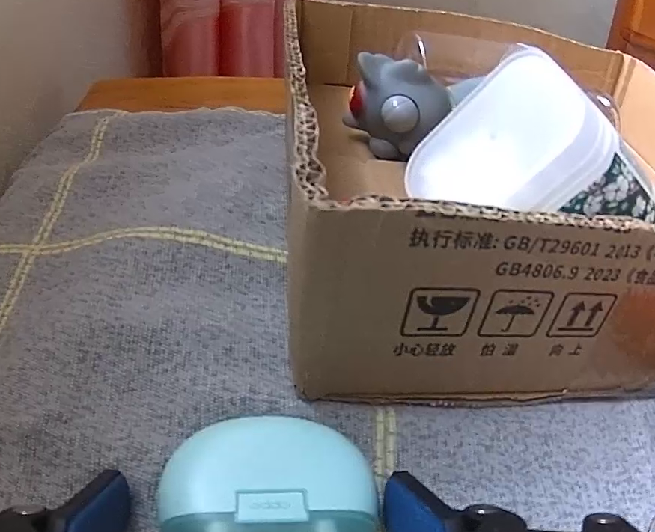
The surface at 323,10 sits 0.325 m from the camera.
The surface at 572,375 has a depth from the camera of 0.180 m.
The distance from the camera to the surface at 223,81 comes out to 0.387 m.
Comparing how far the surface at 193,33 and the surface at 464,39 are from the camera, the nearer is the surface at 464,39.
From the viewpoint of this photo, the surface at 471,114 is 0.162 m away.
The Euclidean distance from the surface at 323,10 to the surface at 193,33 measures 0.293 m.
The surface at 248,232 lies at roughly 0.236 m from the camera.
